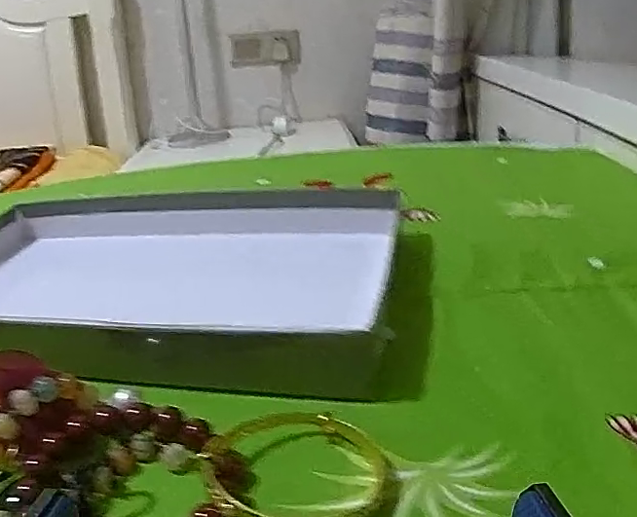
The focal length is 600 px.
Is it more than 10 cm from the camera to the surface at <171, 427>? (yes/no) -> Yes
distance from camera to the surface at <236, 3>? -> Approximately 142.2 cm
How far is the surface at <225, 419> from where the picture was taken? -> Approximately 23.5 cm
